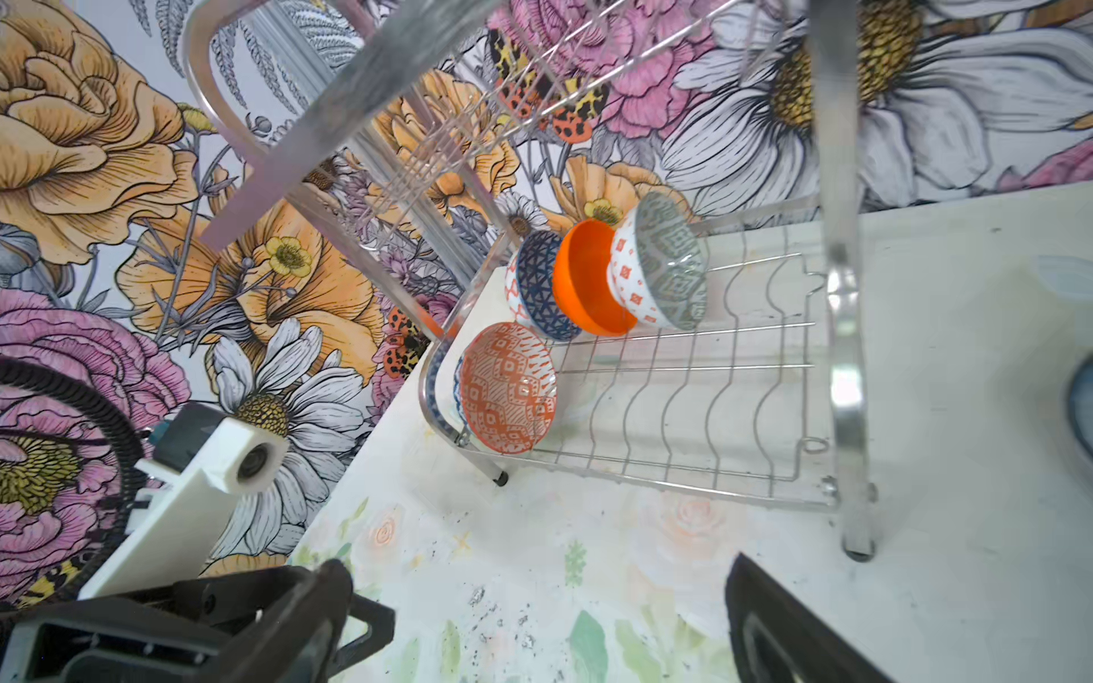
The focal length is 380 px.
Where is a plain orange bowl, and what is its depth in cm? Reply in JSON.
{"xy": [590, 240], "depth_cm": 39.1}
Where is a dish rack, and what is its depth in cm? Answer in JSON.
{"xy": [632, 432], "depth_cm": 37.8}
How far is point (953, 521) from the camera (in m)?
0.227
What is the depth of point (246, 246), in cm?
56.3
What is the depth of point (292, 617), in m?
0.073
